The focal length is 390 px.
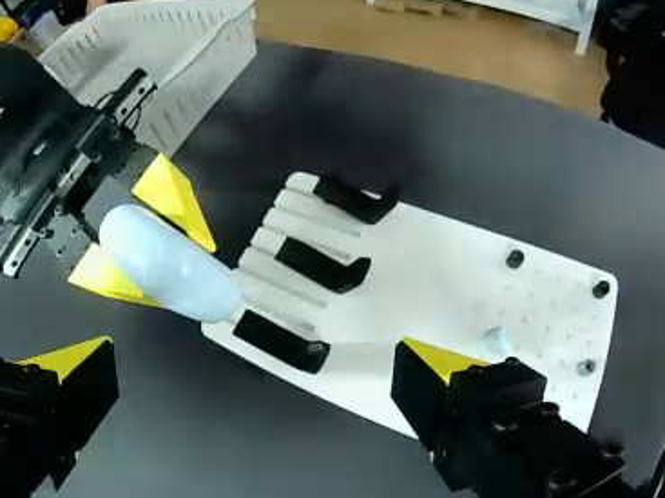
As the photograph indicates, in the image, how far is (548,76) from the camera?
4.442 ft

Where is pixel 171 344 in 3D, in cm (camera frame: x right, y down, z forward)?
(-12.5, 7.9, 27.9)

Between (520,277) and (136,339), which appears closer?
(520,277)

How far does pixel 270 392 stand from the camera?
10.10 inches

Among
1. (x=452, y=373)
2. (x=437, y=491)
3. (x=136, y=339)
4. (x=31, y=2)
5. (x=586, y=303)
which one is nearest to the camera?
(x=452, y=373)

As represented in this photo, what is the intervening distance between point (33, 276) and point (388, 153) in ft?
1.28

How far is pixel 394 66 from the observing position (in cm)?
39.4

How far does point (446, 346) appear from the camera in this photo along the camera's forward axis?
25.0 cm

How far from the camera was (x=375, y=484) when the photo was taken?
0.722 ft

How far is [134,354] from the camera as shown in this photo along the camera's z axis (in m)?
0.28

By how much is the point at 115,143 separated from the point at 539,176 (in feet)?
1.08

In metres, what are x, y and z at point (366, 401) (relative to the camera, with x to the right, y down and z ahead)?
(0.025, 0.101, 0.241)

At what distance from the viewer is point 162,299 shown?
0.12 metres

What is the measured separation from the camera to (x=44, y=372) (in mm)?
62

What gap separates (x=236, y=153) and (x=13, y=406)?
0.34 m

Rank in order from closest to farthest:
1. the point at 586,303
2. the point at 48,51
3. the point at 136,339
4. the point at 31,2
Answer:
the point at 586,303 < the point at 136,339 < the point at 48,51 < the point at 31,2

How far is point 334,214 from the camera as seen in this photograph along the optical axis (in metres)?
0.31

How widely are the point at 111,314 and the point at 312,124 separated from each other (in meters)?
0.26

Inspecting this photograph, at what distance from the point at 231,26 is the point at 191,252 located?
0.35 metres

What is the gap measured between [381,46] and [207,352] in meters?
1.65

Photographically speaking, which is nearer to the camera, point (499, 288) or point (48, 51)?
point (499, 288)

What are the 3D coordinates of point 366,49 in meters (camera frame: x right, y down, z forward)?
(0.181, -0.879, 1.550)

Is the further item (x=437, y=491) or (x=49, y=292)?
(x=49, y=292)
